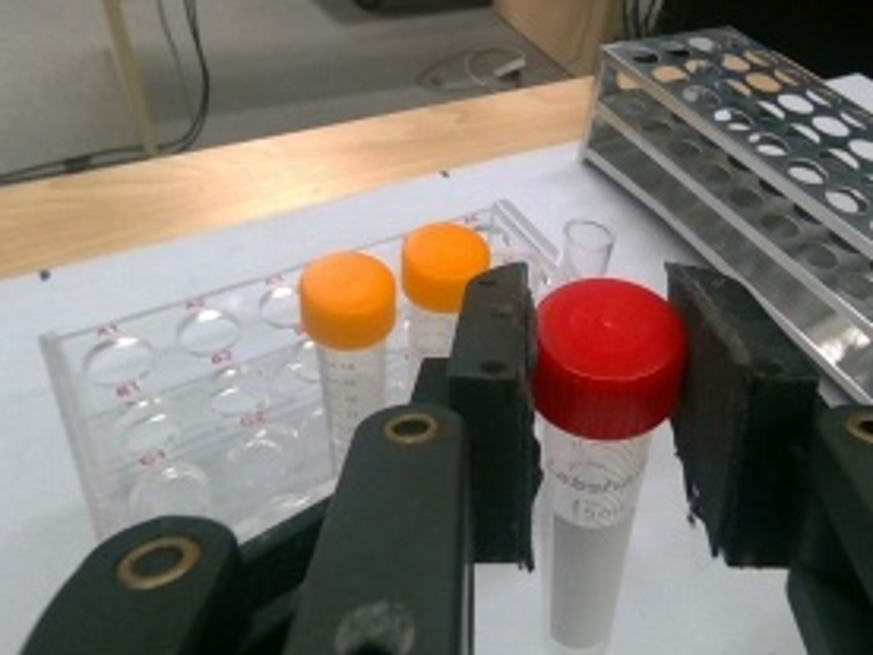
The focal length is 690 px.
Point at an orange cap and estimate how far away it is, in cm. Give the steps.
Location: (349, 289)
Endpoints: (346, 254), (346, 349)
Size in pixels = 349 − 254 = 95 px
True size ≈ 2.1 cm
Depth = focal length × true size / size in pixels = 690 × 2.1 / 95 = 15.3 cm
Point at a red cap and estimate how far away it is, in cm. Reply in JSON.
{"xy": [608, 327], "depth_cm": 10.2}
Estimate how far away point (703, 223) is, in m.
0.353
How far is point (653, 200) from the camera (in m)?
0.375
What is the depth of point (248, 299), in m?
0.211
